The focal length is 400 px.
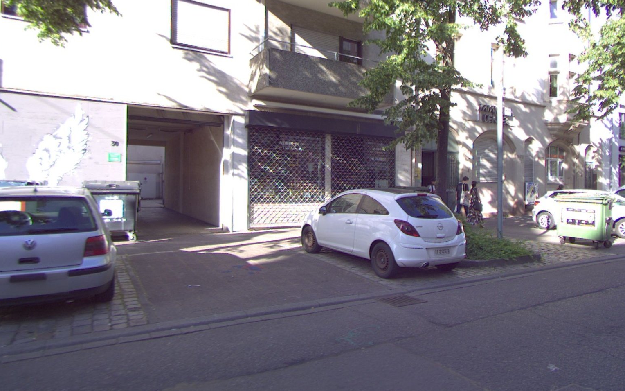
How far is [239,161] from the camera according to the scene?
12.3 meters

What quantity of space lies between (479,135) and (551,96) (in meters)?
5.00

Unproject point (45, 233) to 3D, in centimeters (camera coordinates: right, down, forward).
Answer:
(-288, 40, 440)

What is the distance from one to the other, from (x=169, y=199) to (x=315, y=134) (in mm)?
10430

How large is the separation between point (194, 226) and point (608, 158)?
24.1 metres

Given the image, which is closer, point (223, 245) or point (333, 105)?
point (223, 245)

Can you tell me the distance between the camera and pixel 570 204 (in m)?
10.6

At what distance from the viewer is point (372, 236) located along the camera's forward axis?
707 centimetres

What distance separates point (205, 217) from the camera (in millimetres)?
14543

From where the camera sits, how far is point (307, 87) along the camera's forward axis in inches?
464

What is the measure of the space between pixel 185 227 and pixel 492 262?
8.63 m

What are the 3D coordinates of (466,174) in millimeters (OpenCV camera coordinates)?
(6712, -868, 17387)

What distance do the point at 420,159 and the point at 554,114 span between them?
725cm

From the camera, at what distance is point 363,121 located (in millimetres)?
14113

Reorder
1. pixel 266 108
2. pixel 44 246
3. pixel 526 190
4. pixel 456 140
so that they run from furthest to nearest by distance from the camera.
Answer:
pixel 526 190 → pixel 456 140 → pixel 266 108 → pixel 44 246

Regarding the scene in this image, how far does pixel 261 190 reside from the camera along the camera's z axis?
12710mm

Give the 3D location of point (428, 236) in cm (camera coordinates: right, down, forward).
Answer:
(195, 66, 673)

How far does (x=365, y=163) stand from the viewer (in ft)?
47.7

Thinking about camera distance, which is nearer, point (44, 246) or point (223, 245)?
point (44, 246)

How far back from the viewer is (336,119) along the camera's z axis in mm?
13497

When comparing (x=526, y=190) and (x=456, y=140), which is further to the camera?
(x=526, y=190)

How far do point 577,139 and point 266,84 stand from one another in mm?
18946

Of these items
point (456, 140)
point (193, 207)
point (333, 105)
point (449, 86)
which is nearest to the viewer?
point (449, 86)
